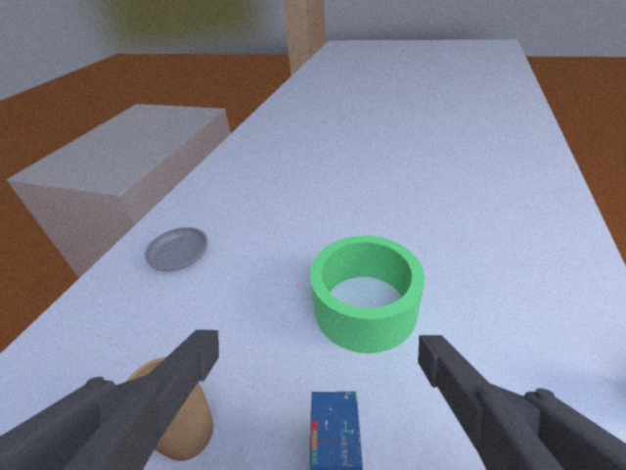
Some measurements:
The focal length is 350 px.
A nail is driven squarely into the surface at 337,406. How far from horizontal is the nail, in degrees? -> 90 degrees.
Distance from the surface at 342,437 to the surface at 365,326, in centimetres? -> 9.6 centimetres.
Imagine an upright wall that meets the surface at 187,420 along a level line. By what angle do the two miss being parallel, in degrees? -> 1 degree.
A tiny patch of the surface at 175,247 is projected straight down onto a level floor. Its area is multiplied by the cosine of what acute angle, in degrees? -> 0 degrees.
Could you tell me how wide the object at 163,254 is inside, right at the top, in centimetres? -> 6.5 centimetres.
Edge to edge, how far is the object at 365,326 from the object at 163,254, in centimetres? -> 13.9 centimetres.
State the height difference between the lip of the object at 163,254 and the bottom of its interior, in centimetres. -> 0.8 centimetres.
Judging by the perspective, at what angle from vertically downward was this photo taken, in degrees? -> 49 degrees.
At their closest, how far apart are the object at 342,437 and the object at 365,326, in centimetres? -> 6.5 centimetres.
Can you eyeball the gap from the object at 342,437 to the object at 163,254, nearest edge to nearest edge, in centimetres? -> 21.9 centimetres.
